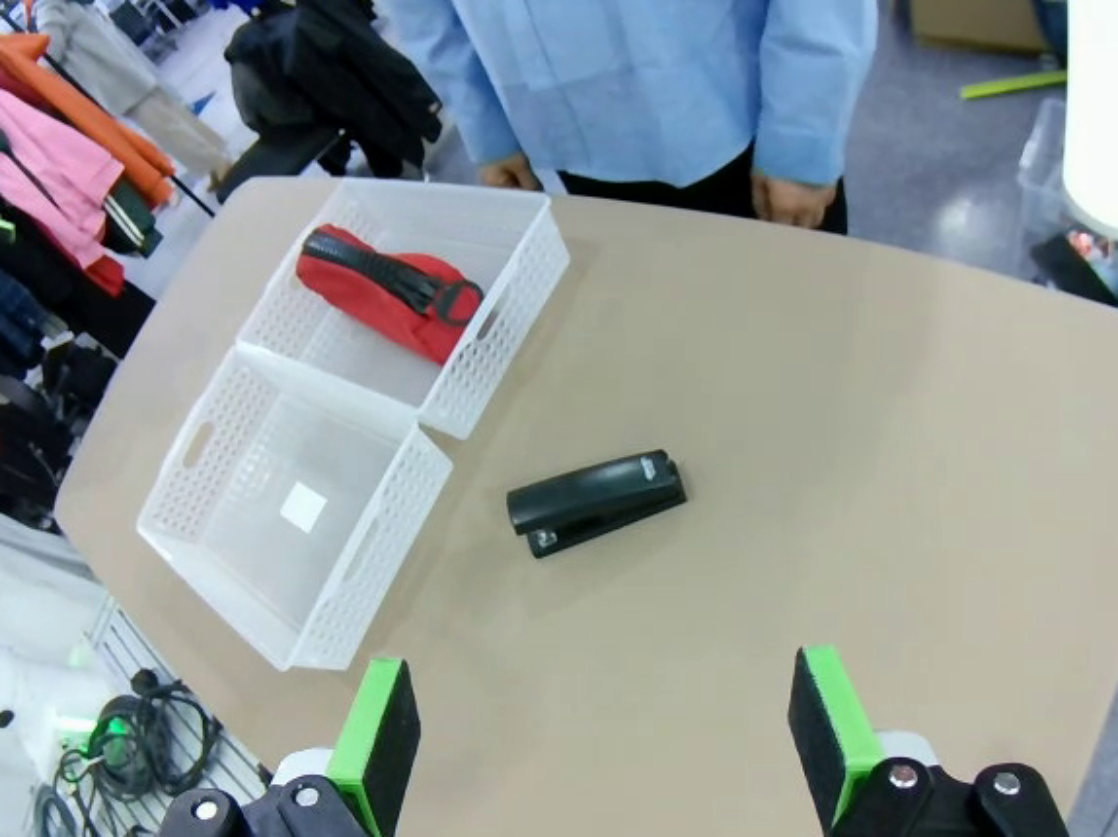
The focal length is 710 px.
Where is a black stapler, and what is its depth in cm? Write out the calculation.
Position in the image: (567, 509)
Endpoints: (515, 527), (678, 473)
Apparent span = √((678 − 515)² + (527 − 473)²) = 172 px
True span ≈ 11.3 cm
Distance = focal length × true span ÷ apparent span = 710 × 11.3 ÷ 172 = 46.6 cm
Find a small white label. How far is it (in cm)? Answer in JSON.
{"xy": [304, 505], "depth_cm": 61.8}
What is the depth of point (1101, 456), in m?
0.39
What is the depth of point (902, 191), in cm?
159.1
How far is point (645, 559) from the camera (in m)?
0.48
